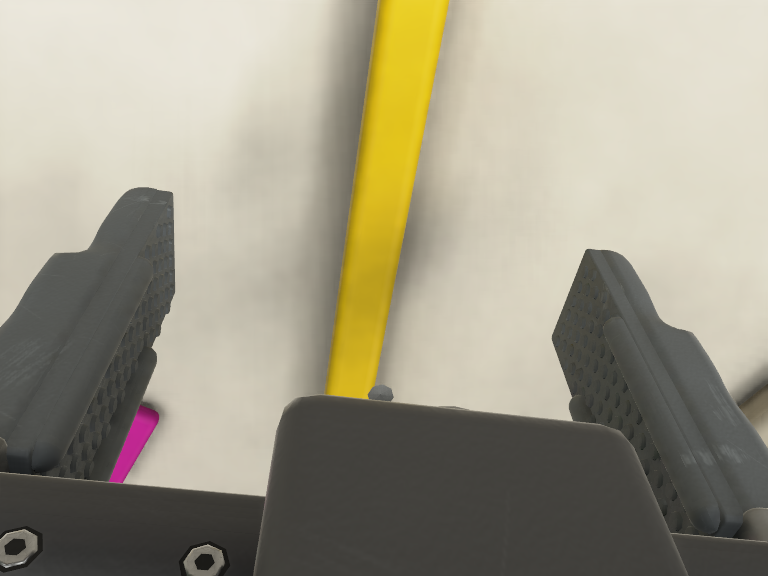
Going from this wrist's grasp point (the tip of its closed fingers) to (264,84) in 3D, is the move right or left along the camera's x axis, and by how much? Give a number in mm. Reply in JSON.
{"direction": "left", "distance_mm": 30}

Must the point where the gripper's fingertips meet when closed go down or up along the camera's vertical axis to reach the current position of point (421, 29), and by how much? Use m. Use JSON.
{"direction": "up", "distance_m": 0.055}

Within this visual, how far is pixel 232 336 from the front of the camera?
22.6 cm

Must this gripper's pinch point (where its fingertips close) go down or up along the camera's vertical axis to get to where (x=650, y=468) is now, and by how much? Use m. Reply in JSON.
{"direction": "down", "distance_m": 0.036}

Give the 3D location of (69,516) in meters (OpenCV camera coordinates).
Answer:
(-0.032, 0.023, 0.067)

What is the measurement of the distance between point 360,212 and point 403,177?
16mm

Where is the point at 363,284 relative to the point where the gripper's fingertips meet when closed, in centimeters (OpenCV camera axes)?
(-0.4, 0.3, 3.4)

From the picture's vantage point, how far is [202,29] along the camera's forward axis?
0.168 metres

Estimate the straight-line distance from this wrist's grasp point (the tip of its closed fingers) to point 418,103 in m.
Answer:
0.043

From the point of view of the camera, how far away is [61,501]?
6.8 cm

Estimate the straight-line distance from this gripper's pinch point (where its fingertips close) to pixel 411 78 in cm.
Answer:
4.7

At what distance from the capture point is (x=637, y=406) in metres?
0.117

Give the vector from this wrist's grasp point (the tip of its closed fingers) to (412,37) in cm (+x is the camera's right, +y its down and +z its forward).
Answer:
(0.8, -5.4, -0.5)

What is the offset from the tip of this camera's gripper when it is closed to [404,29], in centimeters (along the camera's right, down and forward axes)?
(0.6, -5.5, -0.6)

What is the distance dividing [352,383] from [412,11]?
0.378 feet

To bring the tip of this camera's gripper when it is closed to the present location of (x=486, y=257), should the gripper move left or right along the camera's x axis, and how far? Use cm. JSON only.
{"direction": "right", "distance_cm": 3.4}

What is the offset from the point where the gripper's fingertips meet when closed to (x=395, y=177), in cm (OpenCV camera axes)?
(0.5, -2.5, 1.5)

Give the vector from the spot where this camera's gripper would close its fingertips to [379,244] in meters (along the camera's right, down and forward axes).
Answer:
(0.000, -0.008, 0.027)

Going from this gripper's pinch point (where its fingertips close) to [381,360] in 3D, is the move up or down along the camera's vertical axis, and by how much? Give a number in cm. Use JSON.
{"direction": "down", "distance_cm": 3.0}
